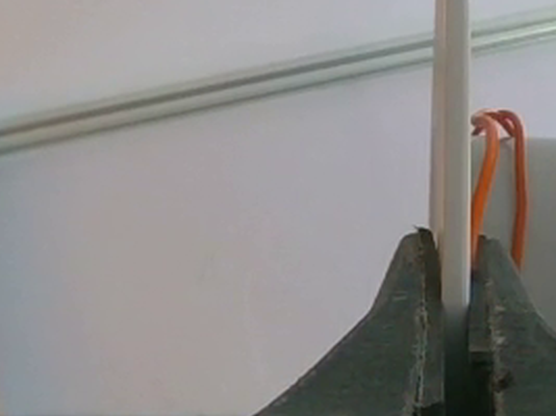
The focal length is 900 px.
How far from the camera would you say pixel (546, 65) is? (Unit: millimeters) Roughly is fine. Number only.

1038

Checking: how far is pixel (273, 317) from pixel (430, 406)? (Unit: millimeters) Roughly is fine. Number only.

900

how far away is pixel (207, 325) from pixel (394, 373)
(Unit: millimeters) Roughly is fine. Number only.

898

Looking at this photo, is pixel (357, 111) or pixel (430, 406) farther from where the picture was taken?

pixel (357, 111)

